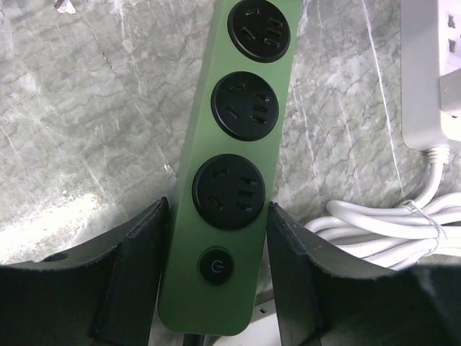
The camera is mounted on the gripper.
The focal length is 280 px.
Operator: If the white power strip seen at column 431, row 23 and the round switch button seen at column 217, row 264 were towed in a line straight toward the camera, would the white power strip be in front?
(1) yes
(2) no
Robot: 2
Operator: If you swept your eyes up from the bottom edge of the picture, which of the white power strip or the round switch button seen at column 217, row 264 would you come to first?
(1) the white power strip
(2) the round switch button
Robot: 2
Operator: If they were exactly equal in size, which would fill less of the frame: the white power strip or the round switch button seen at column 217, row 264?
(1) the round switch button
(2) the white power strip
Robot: 2
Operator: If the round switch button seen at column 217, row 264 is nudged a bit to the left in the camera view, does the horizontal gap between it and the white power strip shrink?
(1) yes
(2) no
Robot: 2
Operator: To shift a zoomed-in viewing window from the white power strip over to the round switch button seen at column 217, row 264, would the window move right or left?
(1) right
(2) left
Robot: 2
